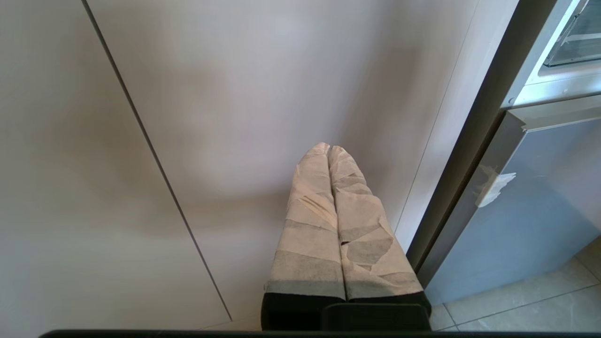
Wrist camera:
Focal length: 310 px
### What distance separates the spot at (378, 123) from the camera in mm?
488

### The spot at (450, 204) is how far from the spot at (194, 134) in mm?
573

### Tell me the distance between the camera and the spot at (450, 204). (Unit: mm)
688

